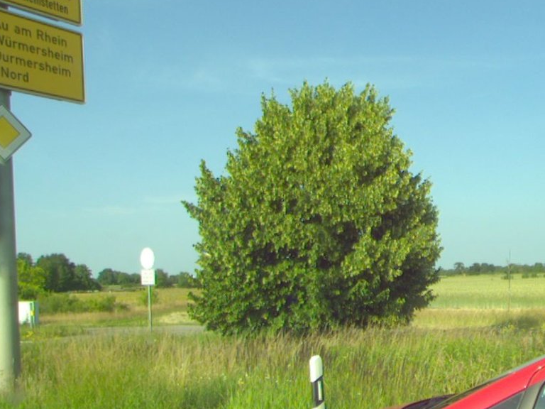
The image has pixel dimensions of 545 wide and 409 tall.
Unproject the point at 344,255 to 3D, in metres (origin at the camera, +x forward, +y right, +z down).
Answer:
(17.60, 1.85, 1.22)

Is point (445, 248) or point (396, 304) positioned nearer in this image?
point (396, 304)

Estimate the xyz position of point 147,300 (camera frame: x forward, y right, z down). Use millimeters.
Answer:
(69548, -11948, 9054)

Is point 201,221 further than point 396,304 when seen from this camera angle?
Yes

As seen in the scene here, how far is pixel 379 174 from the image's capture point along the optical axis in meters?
18.8

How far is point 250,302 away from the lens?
58.7 feet

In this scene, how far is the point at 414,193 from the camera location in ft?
62.6

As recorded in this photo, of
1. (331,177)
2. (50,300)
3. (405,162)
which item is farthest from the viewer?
(50,300)

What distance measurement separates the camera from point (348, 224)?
17618 millimetres

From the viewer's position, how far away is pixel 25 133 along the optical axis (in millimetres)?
11221

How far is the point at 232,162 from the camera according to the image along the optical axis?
18797 mm

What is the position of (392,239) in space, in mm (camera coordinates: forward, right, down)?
(18194, 3177, 876)

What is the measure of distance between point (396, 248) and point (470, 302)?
128ft

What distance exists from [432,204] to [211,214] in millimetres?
6239

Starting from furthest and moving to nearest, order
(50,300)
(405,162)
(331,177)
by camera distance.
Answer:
(50,300)
(405,162)
(331,177)

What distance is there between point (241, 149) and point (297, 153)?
1.75m

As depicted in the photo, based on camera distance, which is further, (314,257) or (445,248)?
(445,248)

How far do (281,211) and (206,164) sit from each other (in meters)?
2.46

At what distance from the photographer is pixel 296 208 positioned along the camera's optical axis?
17.8 metres

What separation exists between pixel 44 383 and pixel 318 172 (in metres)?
9.12

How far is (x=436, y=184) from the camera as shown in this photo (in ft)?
62.9

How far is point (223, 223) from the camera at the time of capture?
17767 millimetres

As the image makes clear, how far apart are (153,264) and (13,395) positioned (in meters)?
11.5
